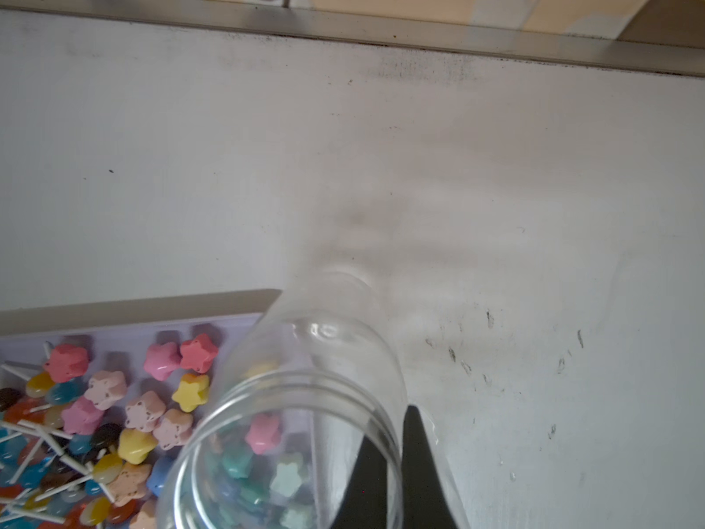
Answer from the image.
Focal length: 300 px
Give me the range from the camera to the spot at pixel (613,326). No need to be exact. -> 206 millimeters
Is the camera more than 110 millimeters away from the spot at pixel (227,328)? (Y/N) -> Y
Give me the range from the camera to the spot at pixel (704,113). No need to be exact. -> 205 millimeters
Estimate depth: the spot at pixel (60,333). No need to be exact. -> 234 millimeters
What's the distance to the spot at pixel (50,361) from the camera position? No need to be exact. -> 230 millimeters
